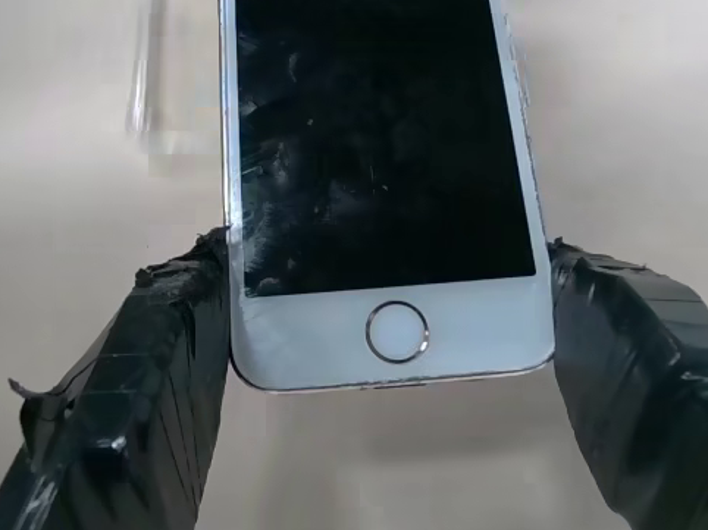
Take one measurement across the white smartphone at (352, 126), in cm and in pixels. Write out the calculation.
Actual size ≈ 5.4 cm
Edge pixels: (224, 133), (523, 118)
Size in the image = √((523 - 224)² + (133 - 118)²) = 299 px
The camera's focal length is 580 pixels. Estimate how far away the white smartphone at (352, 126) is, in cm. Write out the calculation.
Distance from the camera = focal length · actual size / size in the image = 580 · 5.4 / 299 = 10.5 cm
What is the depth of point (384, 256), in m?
0.096
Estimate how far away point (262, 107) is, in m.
0.105
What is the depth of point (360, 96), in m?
0.105
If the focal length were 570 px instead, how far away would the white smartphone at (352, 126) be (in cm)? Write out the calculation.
Distance from the camera = focal length · actual size / size in the image = 570 · 5.4 / 299 = 10.3 cm
